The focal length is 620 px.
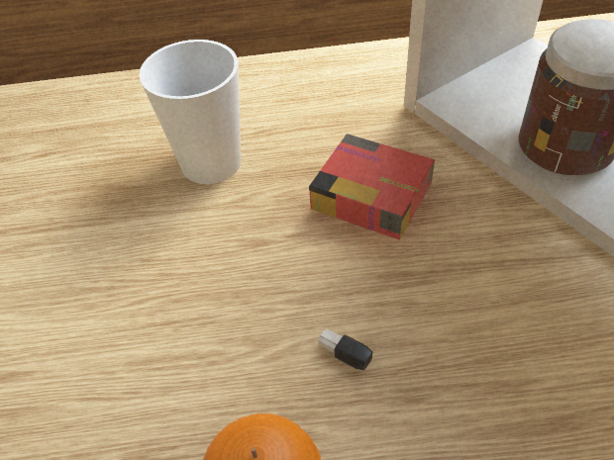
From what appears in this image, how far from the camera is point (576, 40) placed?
1.591ft

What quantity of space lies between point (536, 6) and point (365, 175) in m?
0.279

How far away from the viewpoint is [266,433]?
0.347 m

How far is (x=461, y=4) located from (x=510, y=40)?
4.27 inches

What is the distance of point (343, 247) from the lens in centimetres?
51.7

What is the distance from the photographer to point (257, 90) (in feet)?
2.181

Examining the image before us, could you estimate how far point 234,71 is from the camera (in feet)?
1.661

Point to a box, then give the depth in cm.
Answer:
[371,185], 52.0 cm

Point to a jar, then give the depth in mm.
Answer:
(584, 95), 470 mm

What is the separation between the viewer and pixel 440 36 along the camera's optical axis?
574 mm

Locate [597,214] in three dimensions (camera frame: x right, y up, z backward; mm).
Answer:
(236, 13, -504)

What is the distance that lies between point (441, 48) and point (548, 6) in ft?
1.197

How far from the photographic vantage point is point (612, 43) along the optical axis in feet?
1.574

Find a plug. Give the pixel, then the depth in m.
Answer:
(346, 349), 0.437 m

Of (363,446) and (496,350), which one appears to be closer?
(363,446)

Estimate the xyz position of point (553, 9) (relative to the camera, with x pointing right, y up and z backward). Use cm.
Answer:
(33.7, 30.2, -86.3)

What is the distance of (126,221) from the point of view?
1.807 feet

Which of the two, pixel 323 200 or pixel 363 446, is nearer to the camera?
pixel 363 446

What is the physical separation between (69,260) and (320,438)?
0.266 m

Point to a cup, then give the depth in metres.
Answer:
(201,116), 0.505 metres
